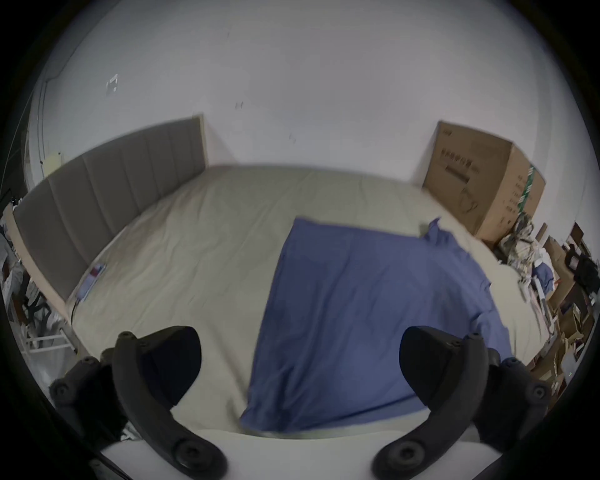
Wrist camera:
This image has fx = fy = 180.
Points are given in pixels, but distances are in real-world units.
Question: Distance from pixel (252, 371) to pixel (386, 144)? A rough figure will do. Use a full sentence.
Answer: As the crow flies, pixel (386, 144) to pixel (252, 371) is 1194 mm.

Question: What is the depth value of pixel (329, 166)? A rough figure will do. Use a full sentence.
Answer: From the lens, pixel (329, 166) is about 1032 mm away.

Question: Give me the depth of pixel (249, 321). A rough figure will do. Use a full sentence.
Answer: The camera's distance to pixel (249, 321) comes out to 278 mm.

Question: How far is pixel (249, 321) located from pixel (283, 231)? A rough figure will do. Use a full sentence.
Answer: The 3D distance between pixel (249, 321) and pixel (283, 231) comes to 266 mm.

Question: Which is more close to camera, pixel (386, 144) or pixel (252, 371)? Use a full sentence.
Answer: Out of pixel (386, 144) and pixel (252, 371), closest to the camera is pixel (252, 371).

